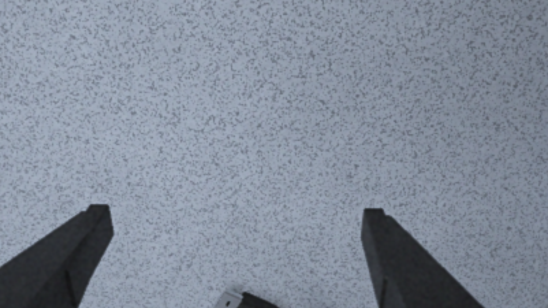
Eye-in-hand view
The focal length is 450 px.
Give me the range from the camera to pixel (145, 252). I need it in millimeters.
It's 233 mm away.
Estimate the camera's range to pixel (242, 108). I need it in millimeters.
About 201 mm.
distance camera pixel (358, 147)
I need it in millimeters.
That's 208 mm.
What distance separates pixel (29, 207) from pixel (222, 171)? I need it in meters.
They're about 0.098 m apart.
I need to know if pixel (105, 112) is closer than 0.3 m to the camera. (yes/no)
yes
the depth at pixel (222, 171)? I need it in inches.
Estimated at 8.4 in.
